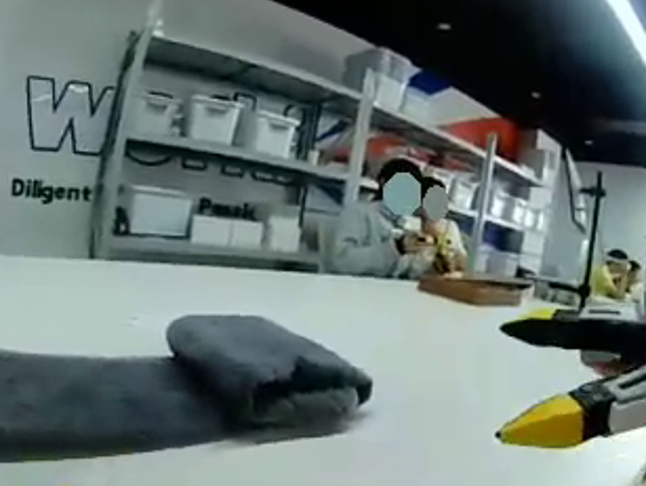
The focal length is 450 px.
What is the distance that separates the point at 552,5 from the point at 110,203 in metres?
3.202

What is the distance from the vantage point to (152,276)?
1.009m

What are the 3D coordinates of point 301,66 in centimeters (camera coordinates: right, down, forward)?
(-17.4, -137.2, 326.7)

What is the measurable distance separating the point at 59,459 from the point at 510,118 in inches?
223.52

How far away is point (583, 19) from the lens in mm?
2725

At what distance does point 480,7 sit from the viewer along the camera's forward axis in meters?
2.944

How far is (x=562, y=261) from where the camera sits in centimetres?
489.2

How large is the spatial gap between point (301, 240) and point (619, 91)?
3.614 m

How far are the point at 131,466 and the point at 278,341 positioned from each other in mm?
205

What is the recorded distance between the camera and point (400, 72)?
312.2 cm

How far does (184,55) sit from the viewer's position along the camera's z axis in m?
2.383

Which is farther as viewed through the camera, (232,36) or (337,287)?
(232,36)

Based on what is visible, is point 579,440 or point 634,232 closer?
point 579,440

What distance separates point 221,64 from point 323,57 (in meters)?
1.113

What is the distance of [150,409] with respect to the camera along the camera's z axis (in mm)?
325

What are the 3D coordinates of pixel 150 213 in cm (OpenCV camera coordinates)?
(-97.3, -18.5, 239.4)

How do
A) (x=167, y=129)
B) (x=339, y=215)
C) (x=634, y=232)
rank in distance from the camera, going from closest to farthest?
1. (x=339, y=215)
2. (x=167, y=129)
3. (x=634, y=232)

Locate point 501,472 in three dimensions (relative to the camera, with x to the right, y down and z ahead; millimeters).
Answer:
(151, 190, 318)

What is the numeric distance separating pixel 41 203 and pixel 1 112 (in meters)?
0.627

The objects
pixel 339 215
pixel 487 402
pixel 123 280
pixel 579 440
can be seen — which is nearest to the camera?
pixel 579 440

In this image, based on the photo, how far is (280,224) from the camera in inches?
115.81

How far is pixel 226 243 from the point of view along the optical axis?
8.624 ft

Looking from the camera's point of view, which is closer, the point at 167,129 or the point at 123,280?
the point at 123,280
